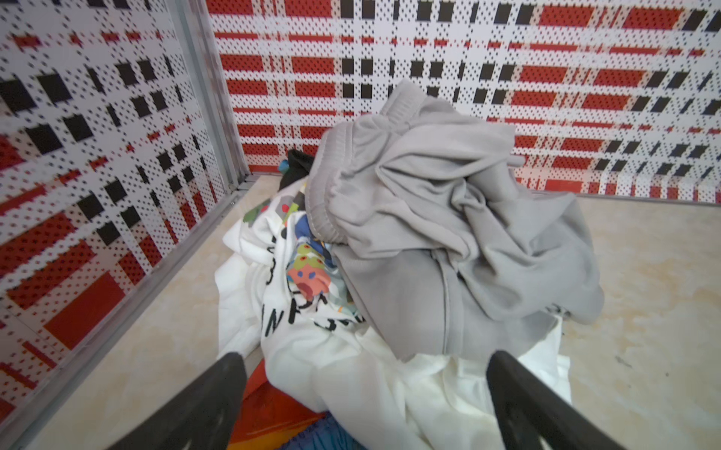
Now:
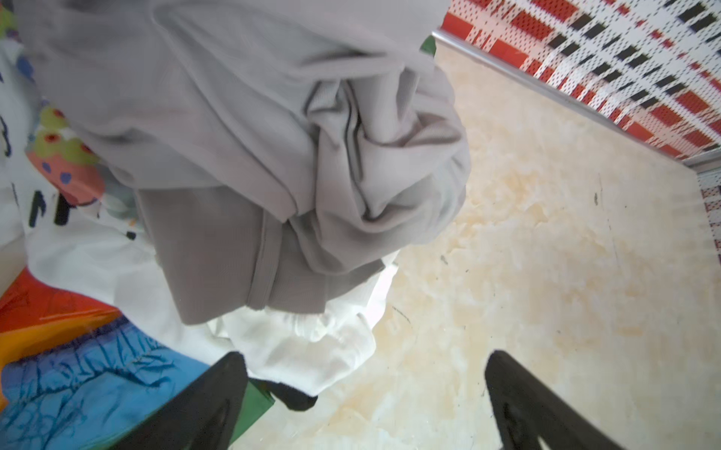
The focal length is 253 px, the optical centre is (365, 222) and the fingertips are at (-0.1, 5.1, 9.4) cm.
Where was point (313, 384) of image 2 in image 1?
out of view
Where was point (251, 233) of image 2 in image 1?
[437, 283]
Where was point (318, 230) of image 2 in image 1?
[489, 270]
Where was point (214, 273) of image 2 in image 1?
[416, 317]
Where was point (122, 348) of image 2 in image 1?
[318, 448]
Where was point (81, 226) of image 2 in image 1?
[301, 325]
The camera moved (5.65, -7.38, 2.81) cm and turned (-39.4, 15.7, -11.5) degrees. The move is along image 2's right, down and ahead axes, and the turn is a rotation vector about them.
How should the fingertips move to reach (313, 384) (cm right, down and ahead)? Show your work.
Same point in image 1: out of view, so can't triangulate
Depth ≈ 15.6 cm
Right of the camera ≈ -3.2 cm
Down from the camera ≈ 9.4 cm
Offset = (right, down, depth) - fingertips = (-3.2, 9.4, 15.6) - (-0.1, 5.1, 9.4) = (-3.1, 4.3, 6.2) cm
Between the fingers? no
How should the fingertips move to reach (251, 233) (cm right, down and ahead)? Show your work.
Same point in image 1: (437, 283)
Lens distortion: small
With the camera's turn undone = (437, 283) rotated by (39.4, -15.7, 11.5) degrees = (371, 107)
Parallax in y = 107 - 233 = -126 px
Pixels from centre = 107 - 222 = -115 px
Depth = (focal length * move down - pixels from centre * move ahead) / parallax = (253 * (-7.38) - (-115) * 2.81) / (-126) = (-1867.14 - (-323.15)) / (-126) = -1543.99 / (-126) = 12.3 cm
Right of the camera = (x - centre x) * depth / focal length = (251 - 365) * 12.3 / 253 = -5.5 cm
Down from the camera = (y - centre y) * depth / focal length = (233 - 222) * 12.3 / 253 = 0.5 cm
Offset = (right, down, depth) - fingertips = (-5.5, 0.5, 12.3) - (-0.1, 5.1, 9.4) = (-5.4, -4.6, 2.9) cm
Between the fingers? no
